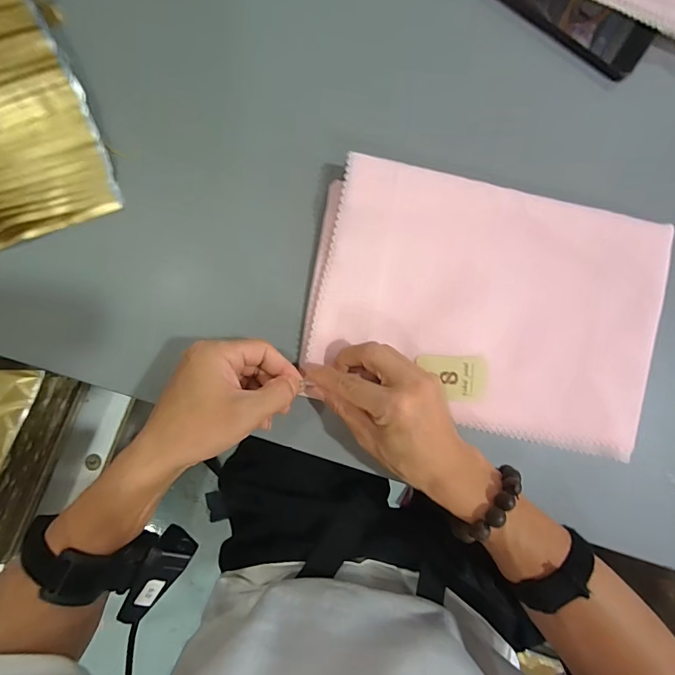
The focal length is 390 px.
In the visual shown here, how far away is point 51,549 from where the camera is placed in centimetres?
26.3

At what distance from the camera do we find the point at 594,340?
337 millimetres

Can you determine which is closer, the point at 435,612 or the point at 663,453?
the point at 435,612

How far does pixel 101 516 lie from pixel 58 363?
0.524 feet

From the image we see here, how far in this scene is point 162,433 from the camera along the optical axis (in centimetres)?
27.6

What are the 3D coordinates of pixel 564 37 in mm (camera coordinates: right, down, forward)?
(217, -284, 374)

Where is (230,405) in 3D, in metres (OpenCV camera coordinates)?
(-0.073, 0.048, 0.275)

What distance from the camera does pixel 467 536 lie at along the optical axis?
280mm

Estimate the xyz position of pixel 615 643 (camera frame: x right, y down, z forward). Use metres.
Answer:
(0.194, 0.212, 0.245)

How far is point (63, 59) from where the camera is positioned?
34.8cm

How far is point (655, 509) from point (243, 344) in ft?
2.478

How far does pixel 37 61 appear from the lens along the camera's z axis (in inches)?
13.58

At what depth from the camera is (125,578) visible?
28.8 centimetres

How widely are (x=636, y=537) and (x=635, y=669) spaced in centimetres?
54.2

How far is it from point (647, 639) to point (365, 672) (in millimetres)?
200

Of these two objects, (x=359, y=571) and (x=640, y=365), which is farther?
(x=359, y=571)

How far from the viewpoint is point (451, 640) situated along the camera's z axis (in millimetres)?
307

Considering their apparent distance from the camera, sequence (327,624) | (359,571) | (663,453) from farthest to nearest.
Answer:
(663,453) → (359,571) → (327,624)

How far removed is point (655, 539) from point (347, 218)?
2.492ft

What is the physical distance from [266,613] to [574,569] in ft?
0.809

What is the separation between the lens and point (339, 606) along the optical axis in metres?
0.330

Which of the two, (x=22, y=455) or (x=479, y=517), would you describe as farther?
(x=22, y=455)

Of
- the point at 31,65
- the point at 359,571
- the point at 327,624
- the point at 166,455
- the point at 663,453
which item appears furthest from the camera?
the point at 663,453
